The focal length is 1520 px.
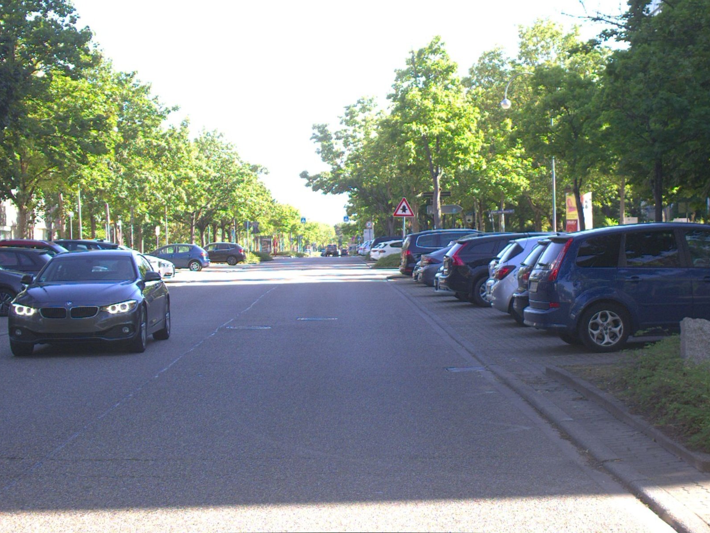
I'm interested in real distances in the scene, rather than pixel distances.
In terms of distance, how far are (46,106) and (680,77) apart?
1304 inches

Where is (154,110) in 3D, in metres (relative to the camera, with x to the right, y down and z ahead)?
(-10.14, -7.81, 76.84)

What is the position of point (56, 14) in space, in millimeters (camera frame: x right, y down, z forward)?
(-10310, -8647, 52434)

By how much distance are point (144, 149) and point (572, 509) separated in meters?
69.4

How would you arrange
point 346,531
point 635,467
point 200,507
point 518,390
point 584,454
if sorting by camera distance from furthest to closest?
point 518,390 > point 584,454 > point 635,467 > point 200,507 > point 346,531

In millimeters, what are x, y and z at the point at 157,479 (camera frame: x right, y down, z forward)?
(-1283, 1370, 9864)

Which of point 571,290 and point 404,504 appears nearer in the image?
point 404,504

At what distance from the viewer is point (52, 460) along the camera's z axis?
10.6m

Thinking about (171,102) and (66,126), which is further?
(171,102)

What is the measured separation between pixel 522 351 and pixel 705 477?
1074cm

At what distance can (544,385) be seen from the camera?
51.3ft

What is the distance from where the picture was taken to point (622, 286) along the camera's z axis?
62.1 feet

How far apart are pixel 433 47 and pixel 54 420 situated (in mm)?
48428

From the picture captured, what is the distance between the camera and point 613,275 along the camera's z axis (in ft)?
62.3

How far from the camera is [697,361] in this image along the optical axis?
12.3 meters

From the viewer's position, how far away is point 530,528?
319 inches

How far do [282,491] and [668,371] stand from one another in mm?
5244

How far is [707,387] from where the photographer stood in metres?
11.2

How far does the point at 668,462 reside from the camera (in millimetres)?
10191

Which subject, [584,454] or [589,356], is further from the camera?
[589,356]

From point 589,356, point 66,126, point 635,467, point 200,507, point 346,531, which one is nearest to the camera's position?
point 346,531

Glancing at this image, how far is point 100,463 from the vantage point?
10550 millimetres

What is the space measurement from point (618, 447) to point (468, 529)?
3050 mm
